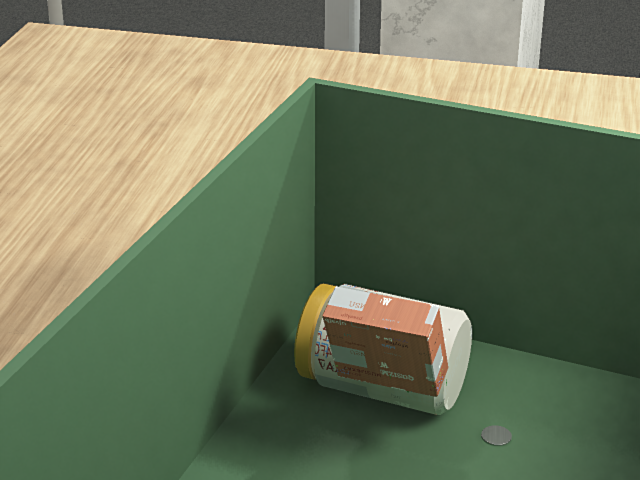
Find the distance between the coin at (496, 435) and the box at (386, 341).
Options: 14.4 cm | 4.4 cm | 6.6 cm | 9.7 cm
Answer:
14.4 cm
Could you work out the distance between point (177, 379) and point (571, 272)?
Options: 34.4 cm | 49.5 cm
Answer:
34.4 cm
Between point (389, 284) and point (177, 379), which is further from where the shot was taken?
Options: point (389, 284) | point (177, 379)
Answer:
point (389, 284)
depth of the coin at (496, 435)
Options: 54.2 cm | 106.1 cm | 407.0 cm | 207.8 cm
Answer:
106.1 cm
